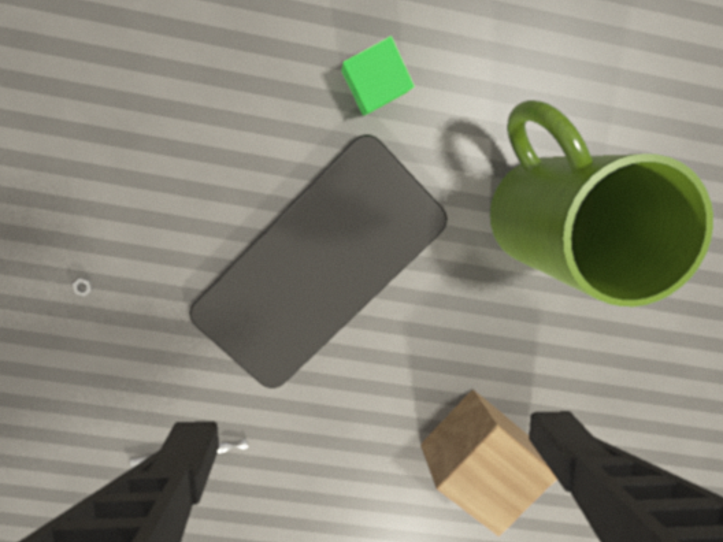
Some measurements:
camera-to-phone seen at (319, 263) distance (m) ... 0.326
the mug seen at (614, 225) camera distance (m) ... 0.313
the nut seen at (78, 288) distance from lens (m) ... 0.323
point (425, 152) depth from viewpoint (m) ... 0.326
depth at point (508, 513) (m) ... 0.319
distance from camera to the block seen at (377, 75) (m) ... 0.289
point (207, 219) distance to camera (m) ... 0.324
